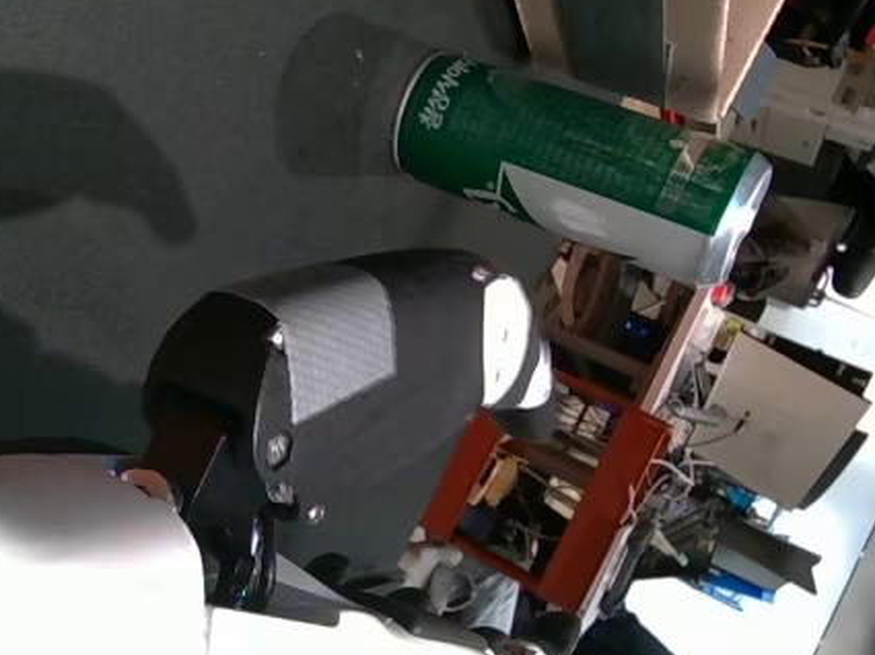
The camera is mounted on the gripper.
Query: How long is it, the can at (x=633, y=184)? I need it in cm.
Result: around 12.9 cm
Query: From this photo, how wide is the can at (x=633, y=184)? I need it in cm.
Result: around 4.7 cm
